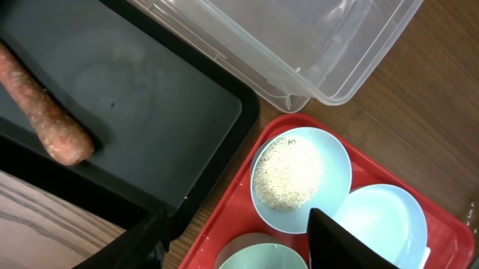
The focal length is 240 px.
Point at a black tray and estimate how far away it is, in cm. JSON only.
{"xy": [148, 172], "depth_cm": 27.2}
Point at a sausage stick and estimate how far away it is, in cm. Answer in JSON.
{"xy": [65, 139], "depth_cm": 22.1}
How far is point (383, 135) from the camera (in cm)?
33.5
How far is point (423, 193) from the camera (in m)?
0.363
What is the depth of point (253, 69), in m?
0.280
